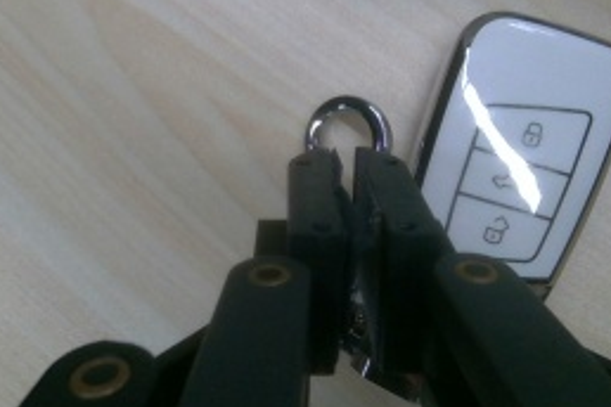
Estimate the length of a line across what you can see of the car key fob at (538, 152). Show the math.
Actual size ~ 4.4 cm
Edge pixels: (433, 108), (601, 179)
Apparent size = sqrt((601 - 433)**2 + (179 - 108)**2) = 182 px
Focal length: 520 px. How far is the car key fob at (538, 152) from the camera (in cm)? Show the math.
Depth = focal length * actual size / apparent size = 520 * 4.4 / 182 = 12.6 cm
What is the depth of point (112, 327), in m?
0.136
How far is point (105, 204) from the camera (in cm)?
13.8
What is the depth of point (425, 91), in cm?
13.3
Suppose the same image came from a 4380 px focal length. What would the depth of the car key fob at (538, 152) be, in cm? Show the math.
Depth = focal length * actual size / apparent size = 4380 * 4.4 / 182 = 105.9 cm
